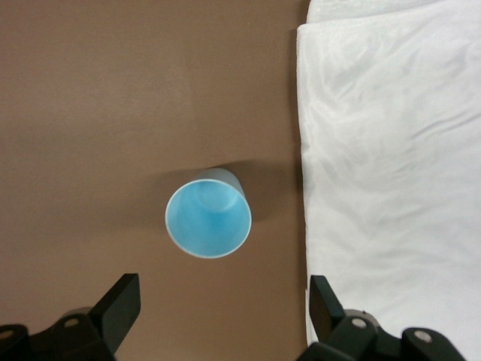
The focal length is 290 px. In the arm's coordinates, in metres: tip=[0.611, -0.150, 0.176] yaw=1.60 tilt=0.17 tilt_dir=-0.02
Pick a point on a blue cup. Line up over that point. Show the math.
Blue cup: at (207, 212)
Going straight down, the gripper lands at: (235, 197)
Error right in the image ≈ -0.034 m
Error up in the image ≈ -0.018 m
Image right, in the arm's axes = (cos(yaw), sin(yaw)) = (cos(1.60), sin(1.60)) = (-0.029, 1.000)
Image up, in the arm's axes = (-sin(yaw), cos(yaw)) = (-1.000, -0.029)
Move = error right × image right + error up × image up = -0.034 × (-0.029, 1.000) + (-0.018) × (-1.000, -0.029) = (0.019, -0.033) m
New position = tip + move = (0.611, -0.150) + (0.019, -0.033) = (0.630, -0.183) m
Distance to move = √(0.019² + (-0.033)²) = 0.038 m
Already lined up (within 0.02 m)? 0.038 ≥ 0.02, so no
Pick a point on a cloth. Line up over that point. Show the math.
Cloth: at (389, 73)
Going straight down, the gripper lands at: (235, 197)
Error right in the image ≈ 0.160 m
Error up in the image ≈ 0.132 m
Image right, in the arm's axes = (cos(yaw), sin(yaw)) = (cos(1.60), sin(1.60)) = (-0.029, 1.000)
Image up, in the arm's axes = (-sin(yaw), cos(yaw)) = (-1.000, -0.029)
Move = error right × image right + error up × image up = 0.160 × (-0.029, 1.000) + 0.132 × (-1.000, -0.029) = (-0.137, 0.156) m
New position = tip + move = (0.611, -0.150) + (-0.137, 0.156) = (0.474, 0.006) m
Distance to move = √((-0.137)² + 0.156²) = 0.208 m
Already lined up (within 0.02 m)? 0.208 ≥ 0.02, so no
